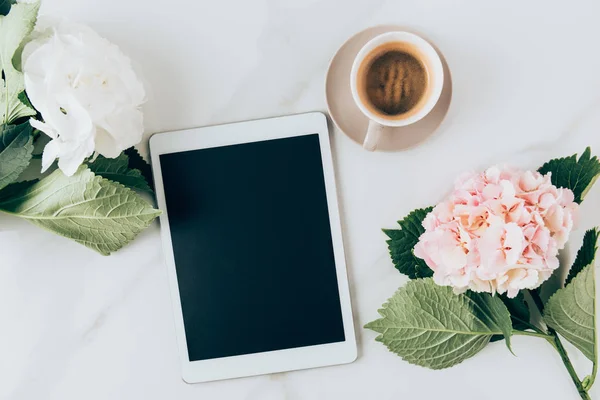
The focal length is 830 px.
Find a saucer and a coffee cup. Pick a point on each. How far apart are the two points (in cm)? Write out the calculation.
Saucer: at (357, 118), depth ≈ 78.5 cm
Coffee cup: at (395, 82), depth ≈ 77.4 cm
Gap in the image plane ≈ 4.7 cm
Depth gap = 78.5 − 77.4 = 1.1 cm
Distance = √(gap in the image plane² + depth gap²) = √(4.7² + 1.1²) = 4.8 cm
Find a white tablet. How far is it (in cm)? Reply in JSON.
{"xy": [254, 247], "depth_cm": 80.3}
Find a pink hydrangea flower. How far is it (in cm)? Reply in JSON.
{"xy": [498, 231], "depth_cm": 69.2}
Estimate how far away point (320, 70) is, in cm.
79.5
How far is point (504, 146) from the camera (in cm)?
79.8
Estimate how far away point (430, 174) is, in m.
0.80
